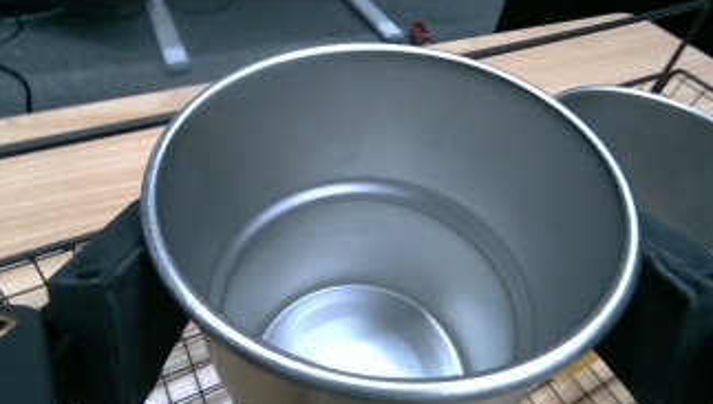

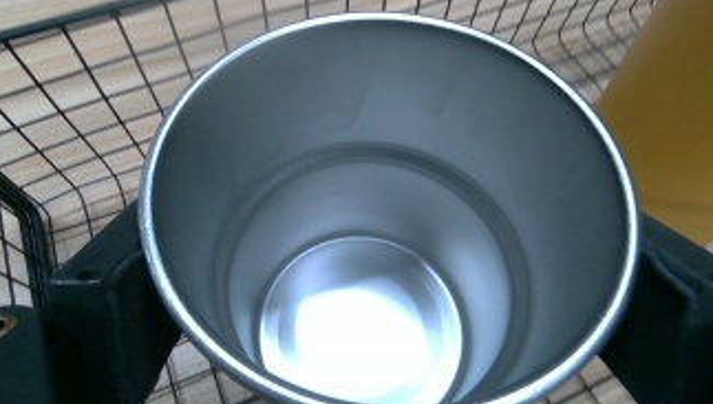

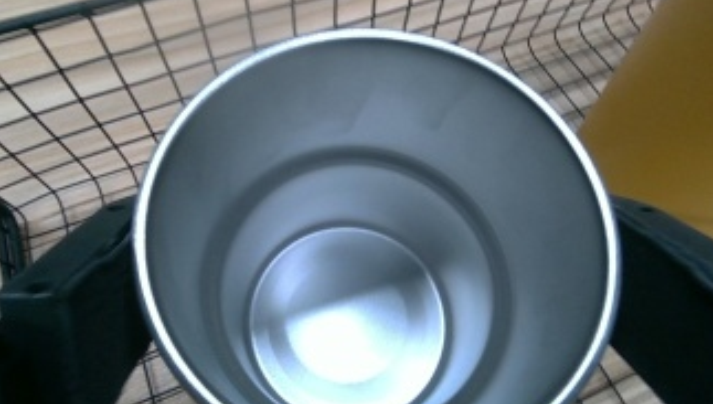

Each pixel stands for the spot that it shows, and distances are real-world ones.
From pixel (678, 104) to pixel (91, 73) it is 20 cm.
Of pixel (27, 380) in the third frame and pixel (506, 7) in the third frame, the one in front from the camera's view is pixel (27, 380) in the third frame.
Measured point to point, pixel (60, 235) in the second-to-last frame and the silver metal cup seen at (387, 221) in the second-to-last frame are 12 cm apart.
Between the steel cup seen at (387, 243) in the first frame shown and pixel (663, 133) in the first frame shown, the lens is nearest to the steel cup seen at (387, 243) in the first frame shown.
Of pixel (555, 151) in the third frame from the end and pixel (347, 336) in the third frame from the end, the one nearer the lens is pixel (555, 151) in the third frame from the end.
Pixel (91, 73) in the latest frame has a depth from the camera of 19 cm.
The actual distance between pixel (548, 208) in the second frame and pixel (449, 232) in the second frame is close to 3 cm.
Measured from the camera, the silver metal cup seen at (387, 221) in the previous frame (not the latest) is 12 cm away.
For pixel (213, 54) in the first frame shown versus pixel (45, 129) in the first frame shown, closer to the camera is pixel (45, 129) in the first frame shown.
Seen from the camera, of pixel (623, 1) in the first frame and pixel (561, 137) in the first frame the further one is pixel (623, 1) in the first frame.
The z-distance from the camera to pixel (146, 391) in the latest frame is 14 cm.
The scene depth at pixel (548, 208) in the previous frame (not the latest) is 9 cm.
